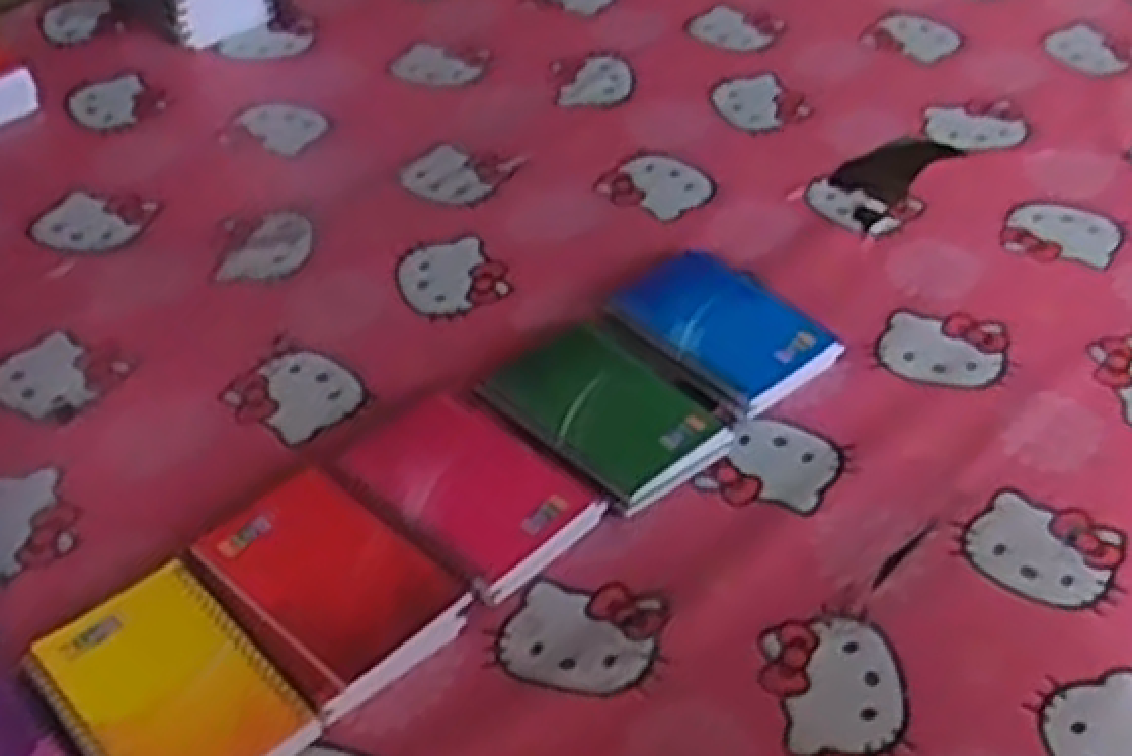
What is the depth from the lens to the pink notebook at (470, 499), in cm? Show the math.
Opposite edges: (391, 418), (553, 562)
True size across the view ~ 11.7 cm
Apparent size = sqrt((553 - 391)**2 + (562 - 418)**2) = 217 px
Focal length ~ 1380 px
Distance = focal length * true size / apparent size = 1380 * 11.7 / 217 = 74.4 cm
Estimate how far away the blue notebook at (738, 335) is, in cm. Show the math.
Opposite edges: (648, 270), (802, 387)
True size across the view ~ 12.3 cm
Apparent size = sqrt((802 - 648)**2 + (387 - 270)**2) = 193 px
Distance = focal length * true size / apparent size = 1380 * 12.3 / 193 = 87.9 cm
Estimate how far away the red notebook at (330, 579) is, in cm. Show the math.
Opposite edges: (261, 494), (403, 675)
True size across the view ~ 11.8 cm
Apparent size = sqrt((403 - 261)**2 + (675 - 494)**2) = 230 px
Distance = focal length * true size / apparent size = 1380 * 11.8 / 230 = 70.8 cm
